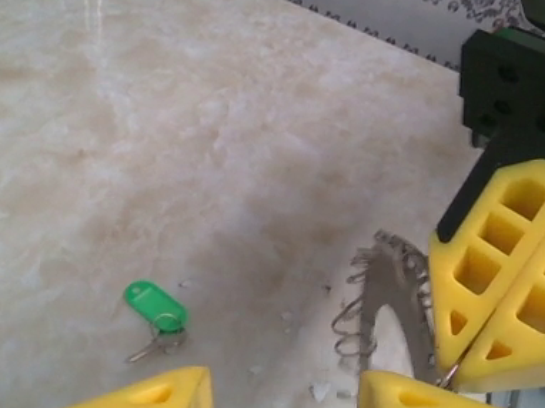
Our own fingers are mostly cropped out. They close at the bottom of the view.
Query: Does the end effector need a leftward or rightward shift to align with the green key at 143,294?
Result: Left.
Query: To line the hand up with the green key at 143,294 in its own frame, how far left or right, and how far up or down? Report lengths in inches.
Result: Move 3.8 inches to the left and 6.1 inches down.
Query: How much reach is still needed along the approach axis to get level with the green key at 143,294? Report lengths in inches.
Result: That'd be 9.4 inches.
